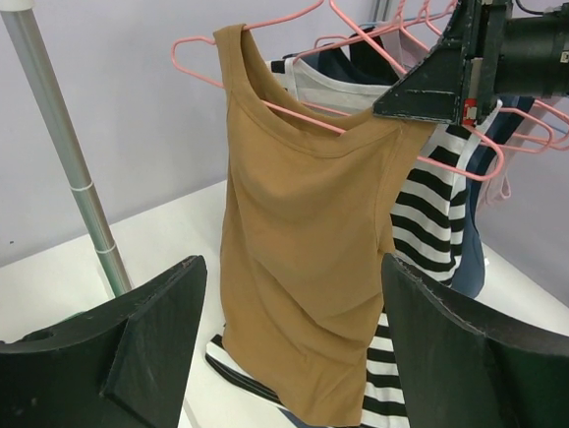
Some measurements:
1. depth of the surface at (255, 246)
51.8 cm from the camera.
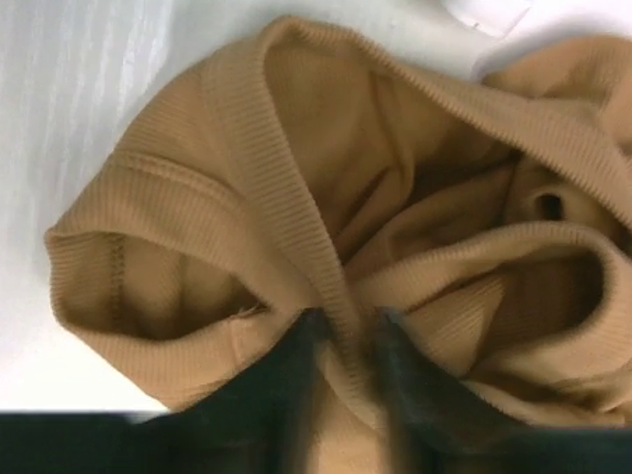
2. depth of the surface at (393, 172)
17.9 cm from the camera.
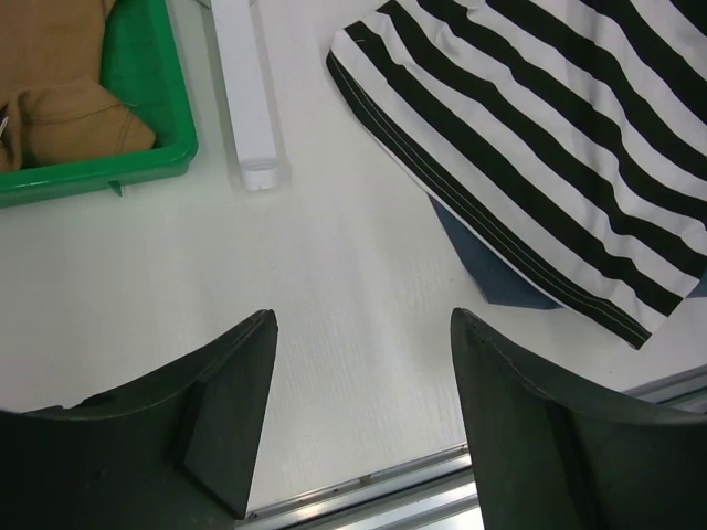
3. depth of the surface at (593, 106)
32.9 cm from the camera.
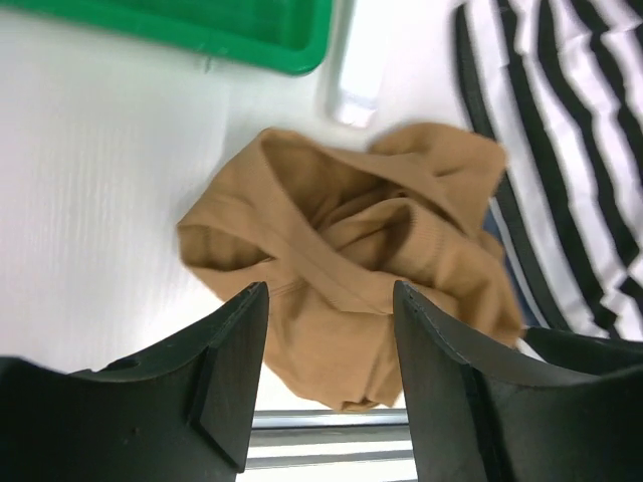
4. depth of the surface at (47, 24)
22.7 cm from the camera.
